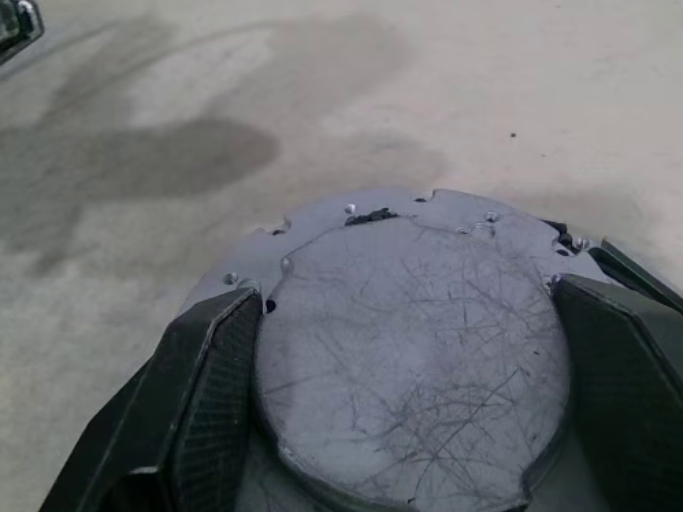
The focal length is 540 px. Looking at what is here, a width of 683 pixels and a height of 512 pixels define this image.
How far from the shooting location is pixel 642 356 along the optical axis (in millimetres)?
69

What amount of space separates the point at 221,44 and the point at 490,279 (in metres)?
0.185

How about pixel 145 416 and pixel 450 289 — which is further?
pixel 450 289

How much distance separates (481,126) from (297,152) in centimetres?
6.4

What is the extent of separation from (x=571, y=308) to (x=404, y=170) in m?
0.097

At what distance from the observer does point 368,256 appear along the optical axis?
4.31 inches

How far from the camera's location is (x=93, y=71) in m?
0.239

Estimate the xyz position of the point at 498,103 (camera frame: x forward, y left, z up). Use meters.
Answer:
(0.190, -0.056, 0.054)

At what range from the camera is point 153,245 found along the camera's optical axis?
0.542 ft

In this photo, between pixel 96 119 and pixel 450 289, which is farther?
pixel 96 119

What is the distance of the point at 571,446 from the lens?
8.5 cm

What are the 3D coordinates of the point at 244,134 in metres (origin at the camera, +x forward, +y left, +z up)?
(0.200, 0.036, 0.045)

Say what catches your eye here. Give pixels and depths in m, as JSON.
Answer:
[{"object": "lid", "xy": [412, 366], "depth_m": 0.091}]

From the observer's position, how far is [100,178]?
0.190 metres

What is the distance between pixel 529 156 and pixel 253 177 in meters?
0.091

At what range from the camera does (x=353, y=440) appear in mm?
83

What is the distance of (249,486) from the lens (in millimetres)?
85

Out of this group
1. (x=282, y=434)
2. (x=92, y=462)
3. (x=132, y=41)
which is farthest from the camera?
(x=132, y=41)
